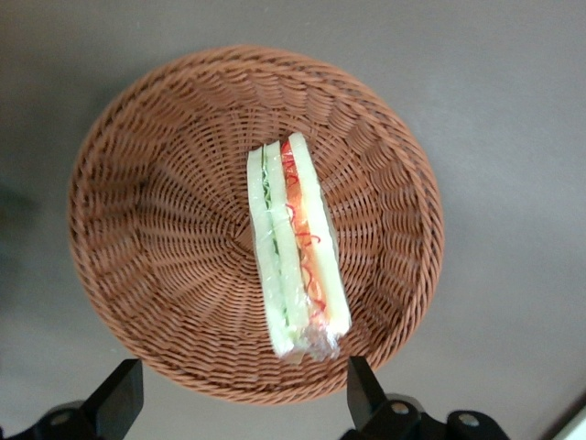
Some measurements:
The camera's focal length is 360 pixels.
I'd like to know the width of the round reddish-brown basket at x=161, y=245. Round it. Reply in plain English. Best guess: 0.29 m.
